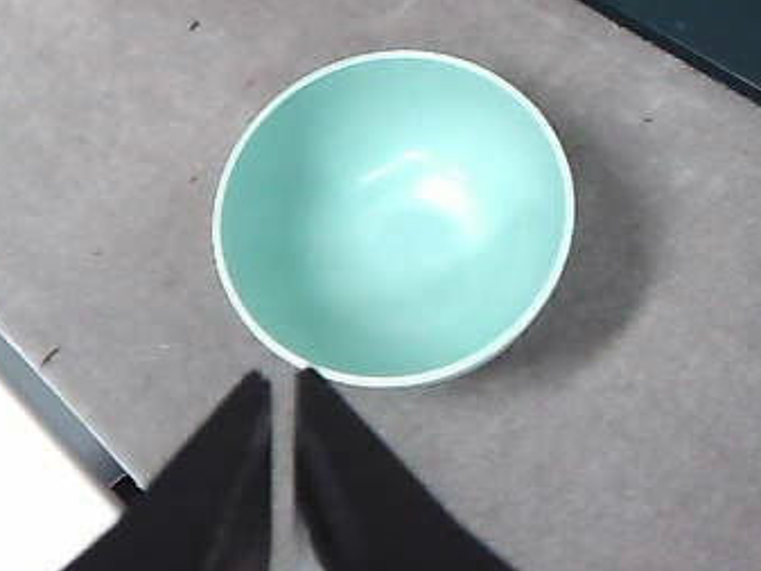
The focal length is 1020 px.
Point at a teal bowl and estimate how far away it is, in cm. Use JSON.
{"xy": [398, 201], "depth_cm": 39.1}
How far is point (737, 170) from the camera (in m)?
0.367
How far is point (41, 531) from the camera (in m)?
0.382
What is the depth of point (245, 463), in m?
0.096
